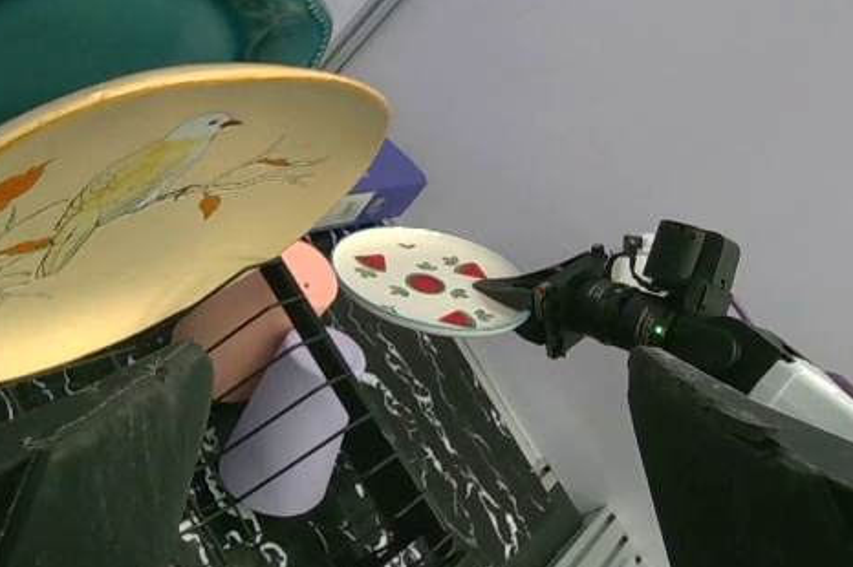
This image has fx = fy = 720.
The gap from the gripper tips to the cream-orange plate at (88, 220) is around 164 millimetres.
The teal scalloped plate at (15, 11) lies at roughly 216 millimetres from the camera.
The left/right gap between the gripper fingers and the teal scalloped plate at (15, 11) measures 126 millimetres to the left.
